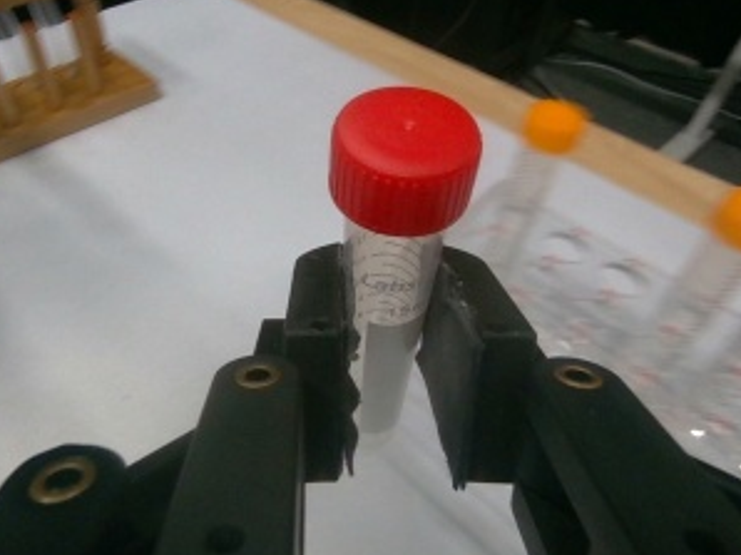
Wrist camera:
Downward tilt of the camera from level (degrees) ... 48
